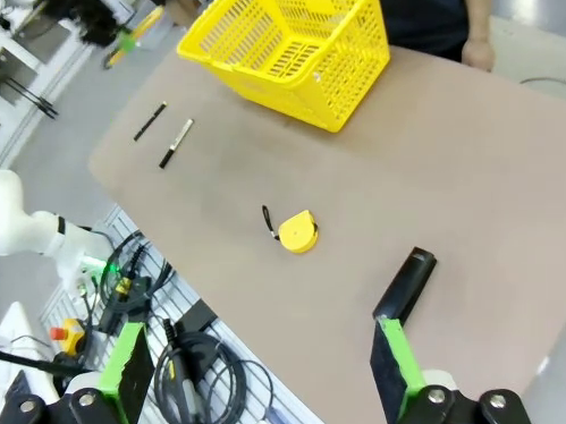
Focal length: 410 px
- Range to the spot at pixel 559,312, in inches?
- 16.9 inches.
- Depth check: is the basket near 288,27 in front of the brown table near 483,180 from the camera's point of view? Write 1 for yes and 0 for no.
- 0
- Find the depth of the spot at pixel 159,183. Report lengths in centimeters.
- Depth: 90.1 centimeters.
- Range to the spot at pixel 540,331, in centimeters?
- It's roughly 43.4 centimeters from the lens.
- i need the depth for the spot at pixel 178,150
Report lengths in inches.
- Close to 36.2 inches.
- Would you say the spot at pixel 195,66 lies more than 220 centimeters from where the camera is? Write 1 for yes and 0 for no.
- 0
